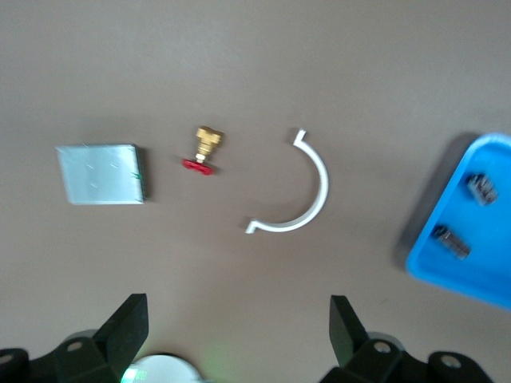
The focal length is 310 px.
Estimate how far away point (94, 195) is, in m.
0.529
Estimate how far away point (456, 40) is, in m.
0.454
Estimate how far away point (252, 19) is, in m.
0.463
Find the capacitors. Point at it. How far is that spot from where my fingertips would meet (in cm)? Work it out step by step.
Where the fingertips would meet: at (238, 311), depth: about 16.4 cm
Capacitors: at (480, 188), depth: about 48.8 cm
Ahead = object depth - fingertip depth = 48.8 - 16.4 = 32.4 cm
Right of the fingertips: about 36.4 cm
Down from the fingertips: about -7.2 cm
Total distance = sqrt(ahead^2 + right^2 + down^2) = sqrt(32.4^2 + 36.4^2 + (-7.2)^2) = 49.3 cm
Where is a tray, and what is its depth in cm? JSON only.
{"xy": [479, 272], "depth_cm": 55.9}
